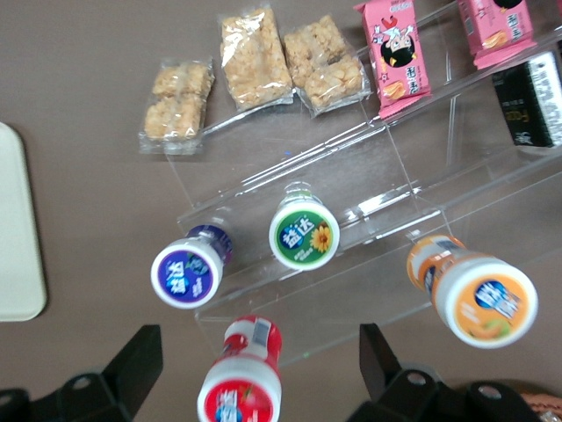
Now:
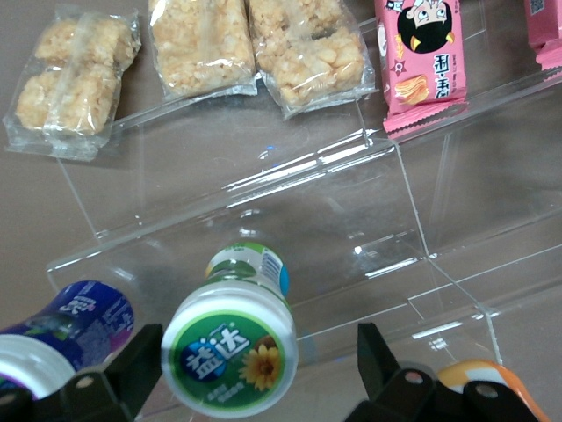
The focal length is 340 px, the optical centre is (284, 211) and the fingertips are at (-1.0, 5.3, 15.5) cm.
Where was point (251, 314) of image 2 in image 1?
[314, 210]
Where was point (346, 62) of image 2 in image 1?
[351, 77]
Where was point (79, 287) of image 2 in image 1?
[201, 227]
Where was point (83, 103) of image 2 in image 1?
[187, 118]
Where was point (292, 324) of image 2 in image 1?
[334, 218]
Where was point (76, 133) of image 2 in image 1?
[185, 137]
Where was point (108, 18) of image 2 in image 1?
[194, 63]
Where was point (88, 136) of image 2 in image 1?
[191, 139]
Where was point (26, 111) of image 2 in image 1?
[151, 127]
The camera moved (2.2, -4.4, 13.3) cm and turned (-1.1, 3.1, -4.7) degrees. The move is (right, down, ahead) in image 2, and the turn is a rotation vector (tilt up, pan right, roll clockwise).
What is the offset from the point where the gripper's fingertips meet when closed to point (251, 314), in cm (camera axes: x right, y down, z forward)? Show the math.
In image 1: (314, 210)
Lens distortion: small
Corrected for the turn = (314, 210) rotated by (1.1, -3.1, 4.7) degrees = (296, 205)
Parallax in y = 205 − 314 = -109 px
Pixels from centre = 205 − 211 = -6 px
Depth = (focal length × move down − pixels from centre × move ahead) / parallax = (340 × (-4.4) − (-6) × 13.3) / (-109) = (-1496 − (-79.8)) / (-109) = -1416.2 / (-109) = 13.0 cm
Right of the camera = (x − centre x) × depth / focal length = (251 − 284) × 13.0 / 340 = -1.3 cm
Down from the camera = (y − centre y) × depth / focal length = (314 − 211) × 13.0 / 340 = 3.9 cm
From the fingertips = (right, down, depth) − fingertips = (-1.3, 3.9, 13.0) − (-1.0, 5.3, 15.5) = (-0.3, -1.4, -2.5) cm
Between the fingers? maybe
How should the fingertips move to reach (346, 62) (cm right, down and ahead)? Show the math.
In image 1: (351, 77)
Lens distortion: small
Corrected for the turn = (351, 77) rotated by (1.1, -3.1, 4.7) degrees = (343, 76)
Parallax in y = 76 − 62 = 14 px
Pixels from centre = 76 − 211 = -135 px
Depth = (focal length × move down − pixels from centre × move ahead) / parallax = (340 × (-4.4) − (-135) × 13.3) / 14 = (-1496 − (-1795.5)) / 14 = 299.5 / 14 = 21.4 cm
Right of the camera = (x − centre x) × depth / focal length = (346 − 284) × 21.4 / 340 = 3.9 cm
Down from the camera = (y − centre y) × depth / focal length = (62 − 211) × 21.4 / 340 = -9.4 cm
From the fingertips = (right, down, depth) − fingertips = (3.9, -9.4, 21.4) − (-1.0, 5.3, 15.5) = (4.9, -14.7, 5.9) cm
Between the fingers? no
